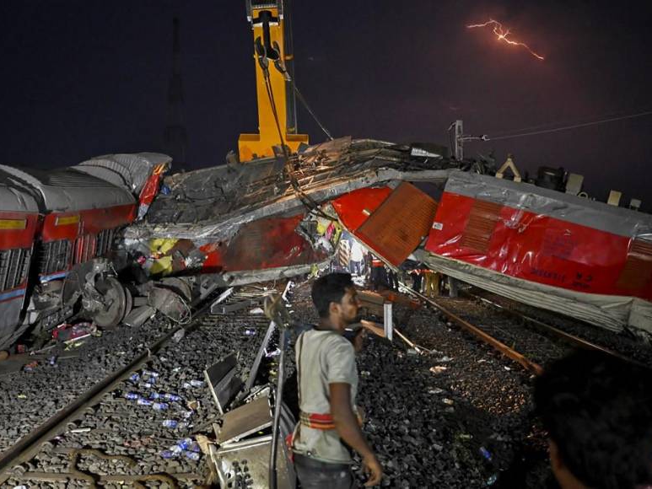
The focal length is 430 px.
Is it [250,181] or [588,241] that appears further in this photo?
[250,181]

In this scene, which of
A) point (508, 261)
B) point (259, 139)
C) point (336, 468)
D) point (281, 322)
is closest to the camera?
point (336, 468)

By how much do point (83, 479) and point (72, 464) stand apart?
0.32m

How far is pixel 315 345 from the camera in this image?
2152 millimetres

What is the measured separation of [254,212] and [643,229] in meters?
8.17

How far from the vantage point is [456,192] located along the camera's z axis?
28.4 feet

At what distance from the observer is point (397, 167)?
9.66 metres

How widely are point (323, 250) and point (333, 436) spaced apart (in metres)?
10.4

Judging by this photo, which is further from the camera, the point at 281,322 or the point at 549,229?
the point at 549,229

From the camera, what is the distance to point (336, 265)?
15220 millimetres

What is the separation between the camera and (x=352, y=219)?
9.65 m

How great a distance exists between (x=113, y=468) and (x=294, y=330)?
262 centimetres

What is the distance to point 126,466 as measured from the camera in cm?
376

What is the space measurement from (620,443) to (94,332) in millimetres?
9086

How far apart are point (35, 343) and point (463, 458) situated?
775 centimetres

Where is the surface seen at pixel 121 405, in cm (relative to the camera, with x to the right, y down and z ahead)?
(-243, 190, 503)

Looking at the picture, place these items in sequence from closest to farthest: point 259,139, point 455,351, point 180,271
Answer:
point 455,351 → point 180,271 → point 259,139

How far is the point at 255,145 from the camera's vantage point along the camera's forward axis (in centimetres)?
1579

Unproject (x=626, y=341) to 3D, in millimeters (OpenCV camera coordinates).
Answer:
(5630, 1827, 8004)

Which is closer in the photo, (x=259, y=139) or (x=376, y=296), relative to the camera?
(x=376, y=296)

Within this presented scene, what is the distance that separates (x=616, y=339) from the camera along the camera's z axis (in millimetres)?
8172

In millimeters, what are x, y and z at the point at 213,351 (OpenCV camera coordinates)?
(-1832, 1741, 6938)

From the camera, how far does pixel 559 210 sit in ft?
26.3
